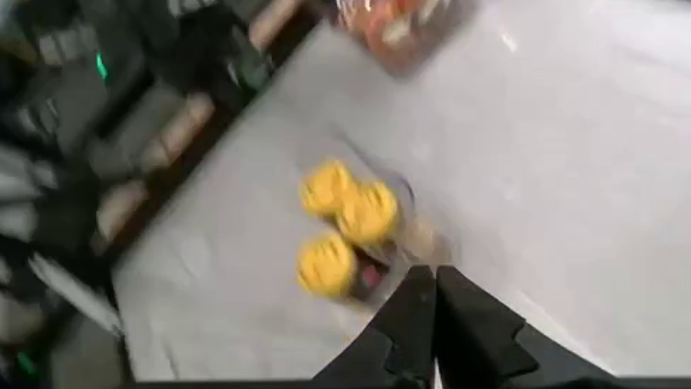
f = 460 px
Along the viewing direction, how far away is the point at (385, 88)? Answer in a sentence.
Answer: From the viewpoint of this photo, the point at (385, 88) is 60 cm away.
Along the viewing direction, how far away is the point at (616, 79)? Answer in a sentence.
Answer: From the viewpoint of this photo, the point at (616, 79) is 40 cm away.
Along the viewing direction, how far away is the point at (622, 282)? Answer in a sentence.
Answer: From the viewpoint of this photo, the point at (622, 282) is 32 cm away.
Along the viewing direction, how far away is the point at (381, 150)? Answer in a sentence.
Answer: From the viewpoint of this photo, the point at (381, 150) is 55 cm away.
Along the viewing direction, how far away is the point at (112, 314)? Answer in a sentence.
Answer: From the viewpoint of this photo, the point at (112, 314) is 73 cm away.
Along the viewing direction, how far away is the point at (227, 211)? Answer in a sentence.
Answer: From the viewpoint of this photo, the point at (227, 211) is 71 cm away.
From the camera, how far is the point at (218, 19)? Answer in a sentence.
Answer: The camera sees the point at (218, 19) at a depth of 54 cm.
